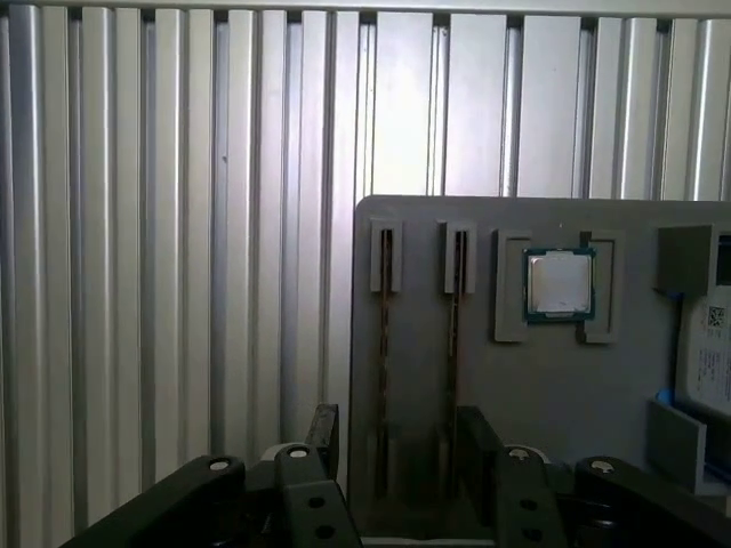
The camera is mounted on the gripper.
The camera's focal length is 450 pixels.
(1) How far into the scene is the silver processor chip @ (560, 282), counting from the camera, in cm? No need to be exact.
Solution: 23 cm
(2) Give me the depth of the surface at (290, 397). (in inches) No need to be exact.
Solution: 10 in
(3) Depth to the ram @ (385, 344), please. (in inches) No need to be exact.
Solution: 9 in
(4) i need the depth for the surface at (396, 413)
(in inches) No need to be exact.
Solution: 10 in
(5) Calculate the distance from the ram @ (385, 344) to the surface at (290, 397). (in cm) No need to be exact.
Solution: 6 cm
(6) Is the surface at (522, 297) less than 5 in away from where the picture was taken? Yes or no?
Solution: No
